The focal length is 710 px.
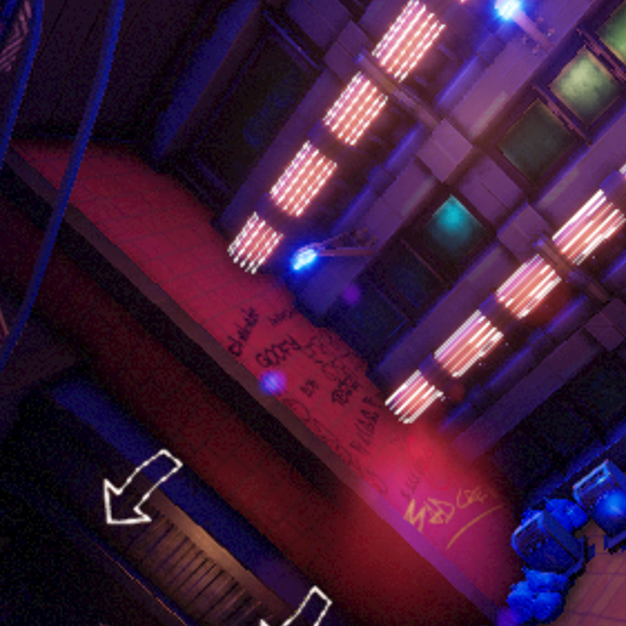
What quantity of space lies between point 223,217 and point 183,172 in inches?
50.7

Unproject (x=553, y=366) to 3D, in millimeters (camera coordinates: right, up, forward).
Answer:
(5033, -1126, 14303)

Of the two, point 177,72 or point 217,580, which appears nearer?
point 217,580

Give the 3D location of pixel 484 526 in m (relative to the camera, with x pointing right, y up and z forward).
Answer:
(3.65, -4.55, 14.30)

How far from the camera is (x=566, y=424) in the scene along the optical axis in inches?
597

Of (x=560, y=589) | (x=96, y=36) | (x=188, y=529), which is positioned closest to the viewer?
(x=560, y=589)

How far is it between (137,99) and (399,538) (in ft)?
33.5

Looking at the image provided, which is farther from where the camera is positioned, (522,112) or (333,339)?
(333,339)

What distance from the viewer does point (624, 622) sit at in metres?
9.60

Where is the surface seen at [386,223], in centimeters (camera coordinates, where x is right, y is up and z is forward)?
(159, 172, 1502)

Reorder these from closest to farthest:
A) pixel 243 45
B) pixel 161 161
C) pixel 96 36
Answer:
1. pixel 96 36
2. pixel 243 45
3. pixel 161 161

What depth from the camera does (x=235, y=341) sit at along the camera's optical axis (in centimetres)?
1371

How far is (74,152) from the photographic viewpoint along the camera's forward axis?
2409mm

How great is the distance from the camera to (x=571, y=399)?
14.8 metres

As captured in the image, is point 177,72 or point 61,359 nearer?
point 61,359

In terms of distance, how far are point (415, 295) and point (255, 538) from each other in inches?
248

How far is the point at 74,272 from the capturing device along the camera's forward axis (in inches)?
530

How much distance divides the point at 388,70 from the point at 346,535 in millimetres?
8508

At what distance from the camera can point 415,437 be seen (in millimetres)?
15249

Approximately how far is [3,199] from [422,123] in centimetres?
756

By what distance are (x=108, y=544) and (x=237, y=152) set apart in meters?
8.68

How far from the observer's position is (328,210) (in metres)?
15.6

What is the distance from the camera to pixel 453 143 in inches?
552
